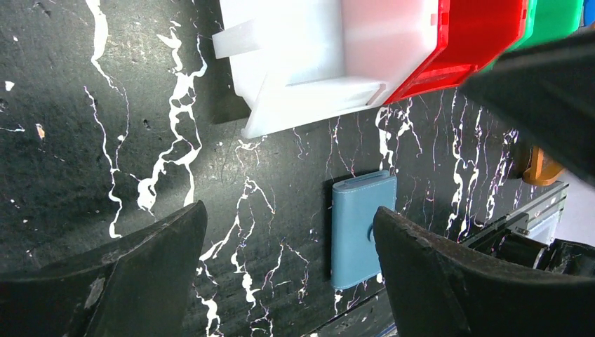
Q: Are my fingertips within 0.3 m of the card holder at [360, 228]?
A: yes
